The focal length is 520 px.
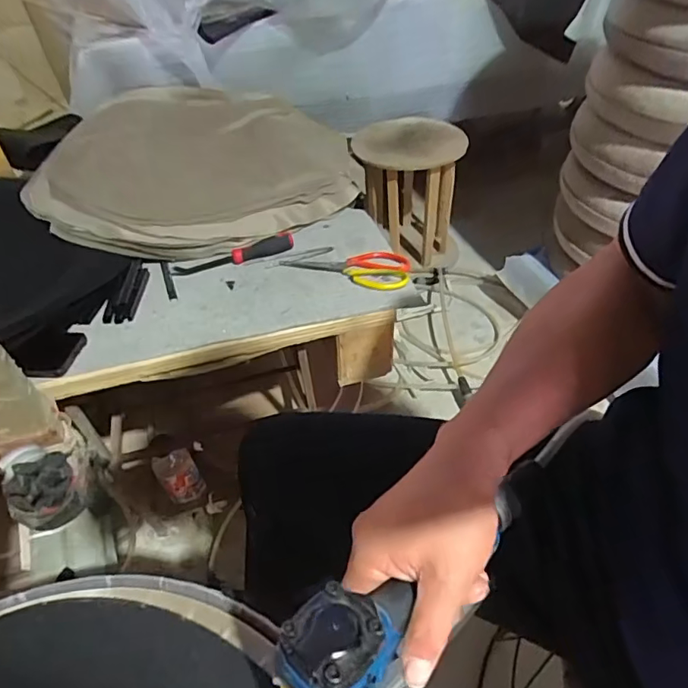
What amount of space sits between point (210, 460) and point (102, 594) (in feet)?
2.02

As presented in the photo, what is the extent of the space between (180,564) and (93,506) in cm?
44.7

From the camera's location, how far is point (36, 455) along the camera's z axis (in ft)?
2.06

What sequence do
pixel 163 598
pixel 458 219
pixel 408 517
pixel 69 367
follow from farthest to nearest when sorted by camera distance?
pixel 458 219 → pixel 69 367 → pixel 163 598 → pixel 408 517

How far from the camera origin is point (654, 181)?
37.2cm

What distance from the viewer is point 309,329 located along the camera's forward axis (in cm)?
72.0

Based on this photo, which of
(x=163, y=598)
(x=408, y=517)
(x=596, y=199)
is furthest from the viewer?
(x=596, y=199)

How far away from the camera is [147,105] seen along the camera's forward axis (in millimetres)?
1229

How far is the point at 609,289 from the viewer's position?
37.0 centimetres

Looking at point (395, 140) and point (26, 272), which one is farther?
point (395, 140)

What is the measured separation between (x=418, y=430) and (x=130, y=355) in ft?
1.30

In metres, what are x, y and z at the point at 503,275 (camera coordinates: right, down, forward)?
(0.414, -0.179, 1.333)

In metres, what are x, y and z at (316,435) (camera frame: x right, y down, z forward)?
(-0.029, 0.096, 0.549)

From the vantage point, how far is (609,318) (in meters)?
0.37

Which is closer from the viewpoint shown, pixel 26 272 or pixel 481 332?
pixel 26 272

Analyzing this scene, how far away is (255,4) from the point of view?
118.0 cm

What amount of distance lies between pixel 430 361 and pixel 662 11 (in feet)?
2.62

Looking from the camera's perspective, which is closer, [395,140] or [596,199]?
[596,199]

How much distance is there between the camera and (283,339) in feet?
2.37

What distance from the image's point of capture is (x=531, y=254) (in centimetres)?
129.0

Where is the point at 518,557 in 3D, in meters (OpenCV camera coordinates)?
(0.143, 0.175, 0.427)

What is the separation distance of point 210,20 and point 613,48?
0.86m

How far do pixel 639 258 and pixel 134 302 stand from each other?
0.65 m
